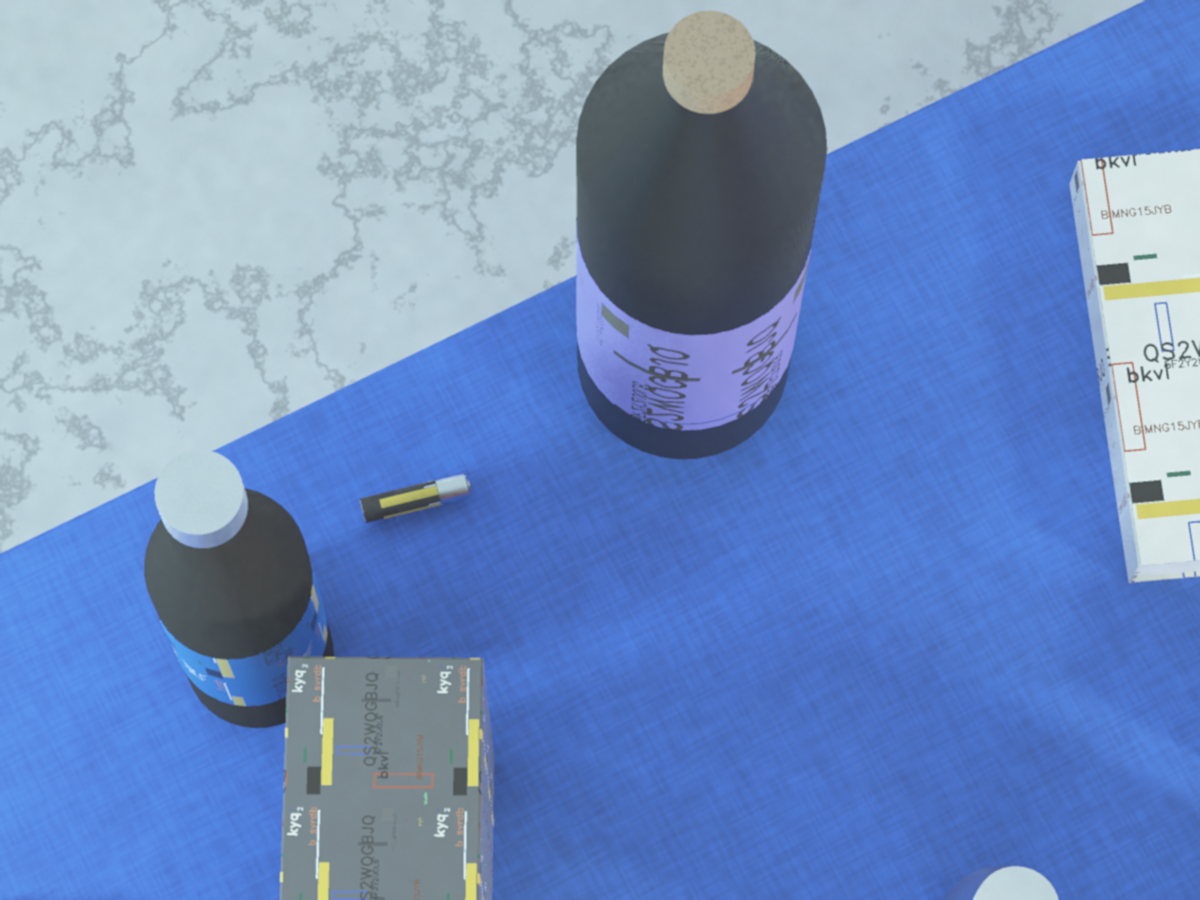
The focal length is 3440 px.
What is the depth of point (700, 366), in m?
1.300
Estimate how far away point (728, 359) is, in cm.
129.8
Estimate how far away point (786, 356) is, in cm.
136.3
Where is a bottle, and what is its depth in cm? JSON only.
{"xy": [693, 235], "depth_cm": 118.4}
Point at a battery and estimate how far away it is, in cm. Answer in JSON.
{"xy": [415, 497], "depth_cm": 139.8}
